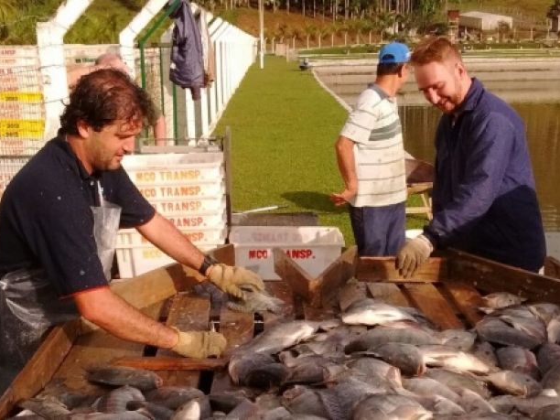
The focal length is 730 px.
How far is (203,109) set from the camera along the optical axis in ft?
53.4

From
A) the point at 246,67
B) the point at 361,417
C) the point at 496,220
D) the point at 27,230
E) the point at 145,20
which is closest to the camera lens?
the point at 361,417

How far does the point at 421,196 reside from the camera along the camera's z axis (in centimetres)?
1112

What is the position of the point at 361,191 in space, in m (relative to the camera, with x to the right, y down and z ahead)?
(0.70, -0.16, 6.18)

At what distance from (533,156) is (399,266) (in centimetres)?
1606

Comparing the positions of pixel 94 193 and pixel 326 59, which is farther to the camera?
pixel 326 59

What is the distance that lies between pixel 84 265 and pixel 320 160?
11.3 meters

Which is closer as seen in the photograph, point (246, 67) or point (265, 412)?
point (265, 412)

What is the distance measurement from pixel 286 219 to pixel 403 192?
2369mm

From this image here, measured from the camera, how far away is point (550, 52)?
220ft

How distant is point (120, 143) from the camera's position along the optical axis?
331cm

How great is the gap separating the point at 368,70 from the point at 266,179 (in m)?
36.6

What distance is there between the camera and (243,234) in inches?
272

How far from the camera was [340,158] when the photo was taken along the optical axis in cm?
621

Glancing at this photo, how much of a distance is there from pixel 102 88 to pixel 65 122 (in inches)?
10.7

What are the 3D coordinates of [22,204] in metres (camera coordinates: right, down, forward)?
(-1.13, -0.02, 3.22)

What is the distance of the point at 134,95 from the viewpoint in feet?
10.9

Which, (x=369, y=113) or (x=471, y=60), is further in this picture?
(x=471, y=60)

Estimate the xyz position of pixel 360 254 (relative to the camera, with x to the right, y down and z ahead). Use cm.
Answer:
(68, 38, 605)

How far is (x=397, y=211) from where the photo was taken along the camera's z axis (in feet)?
20.8

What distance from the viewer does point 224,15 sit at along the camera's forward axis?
182 feet

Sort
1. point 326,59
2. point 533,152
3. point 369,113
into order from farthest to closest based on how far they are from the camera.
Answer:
point 326,59, point 533,152, point 369,113

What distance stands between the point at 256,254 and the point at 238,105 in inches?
774
